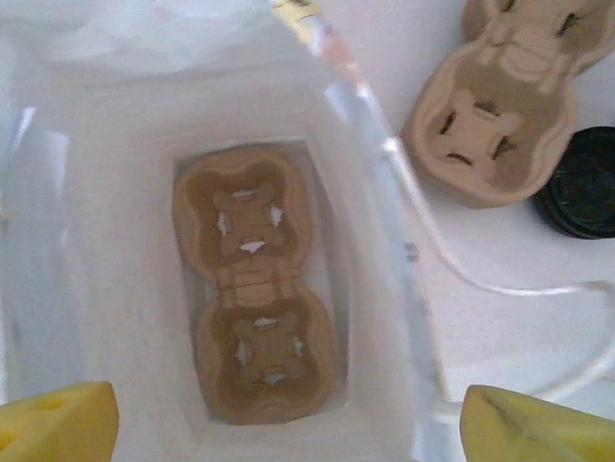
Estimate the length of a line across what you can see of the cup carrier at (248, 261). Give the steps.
Physical size ≈ 21.3 cm
Opposite edges: (228, 149), (277, 422)
Apparent size = √((277 - 228)² + (422 - 149)²) = 277 px
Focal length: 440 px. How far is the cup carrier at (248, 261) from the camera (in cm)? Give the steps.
Distance from the camera = focal length × physical size / apparent size = 440 × 21.3 / 277 = 33.8 cm
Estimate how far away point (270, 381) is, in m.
0.363
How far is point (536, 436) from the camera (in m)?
0.069
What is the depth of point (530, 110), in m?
0.333
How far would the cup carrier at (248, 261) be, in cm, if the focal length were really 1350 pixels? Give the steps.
Distance from the camera = focal length × physical size / apparent size = 1350 × 21.3 / 277 = 103.8 cm
